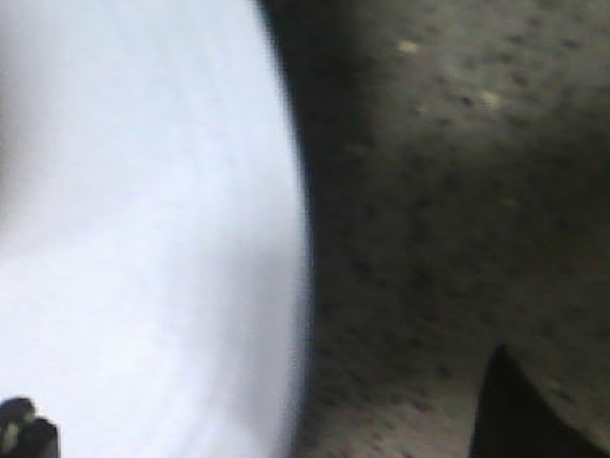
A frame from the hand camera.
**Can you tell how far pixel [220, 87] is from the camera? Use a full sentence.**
From the lens, pixel [220, 87] is about 5.7 inches away.

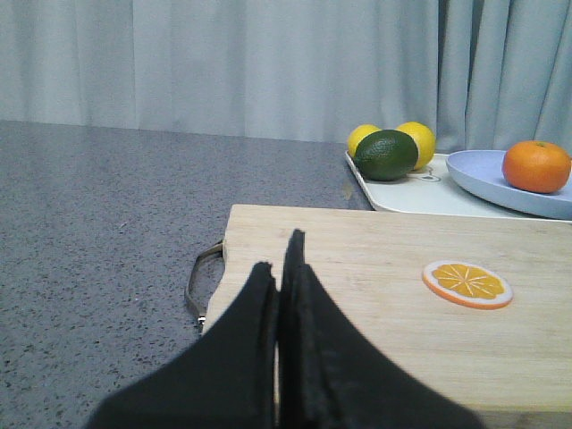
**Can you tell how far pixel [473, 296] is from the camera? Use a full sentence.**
From the lens, pixel [473, 296] is about 11.1 inches away.

